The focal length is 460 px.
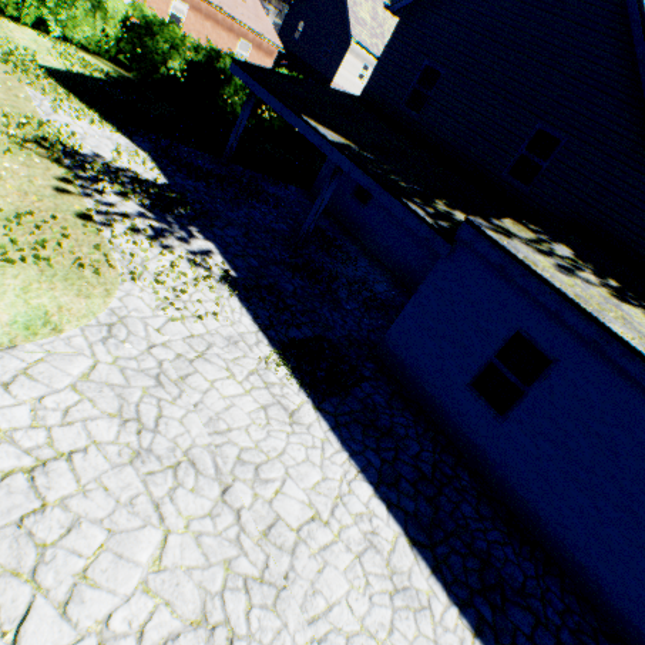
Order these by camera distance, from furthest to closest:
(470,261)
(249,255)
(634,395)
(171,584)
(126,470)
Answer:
(249,255) > (470,261) > (634,395) > (126,470) > (171,584)

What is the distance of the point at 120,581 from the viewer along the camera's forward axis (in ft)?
13.0

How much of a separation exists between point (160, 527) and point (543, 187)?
12.7 m

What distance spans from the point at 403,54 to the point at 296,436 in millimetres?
15050

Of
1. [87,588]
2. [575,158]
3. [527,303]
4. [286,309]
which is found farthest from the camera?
[575,158]

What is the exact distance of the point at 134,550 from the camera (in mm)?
4240

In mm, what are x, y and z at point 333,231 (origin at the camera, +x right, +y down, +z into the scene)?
(457, -3189, 16488)

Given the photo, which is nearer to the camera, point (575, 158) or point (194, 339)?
point (194, 339)

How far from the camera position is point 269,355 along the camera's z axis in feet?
26.2

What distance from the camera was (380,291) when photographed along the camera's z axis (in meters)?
13.9

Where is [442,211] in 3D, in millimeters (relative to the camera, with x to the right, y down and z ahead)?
(2663, -2418, 10078)

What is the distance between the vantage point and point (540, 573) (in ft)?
22.1

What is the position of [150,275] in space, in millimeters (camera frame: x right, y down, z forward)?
(-2965, -785, 8212)

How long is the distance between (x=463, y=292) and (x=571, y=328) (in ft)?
6.90

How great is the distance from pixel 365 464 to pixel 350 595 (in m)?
2.17

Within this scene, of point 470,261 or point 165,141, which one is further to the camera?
point 165,141

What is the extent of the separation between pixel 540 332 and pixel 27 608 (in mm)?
7585

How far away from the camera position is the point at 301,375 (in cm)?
797

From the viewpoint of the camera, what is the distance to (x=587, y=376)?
7.06 m

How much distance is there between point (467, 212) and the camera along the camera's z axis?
423 inches

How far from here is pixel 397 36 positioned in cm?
1664

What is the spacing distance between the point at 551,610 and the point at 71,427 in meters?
6.88

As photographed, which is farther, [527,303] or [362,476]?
[527,303]
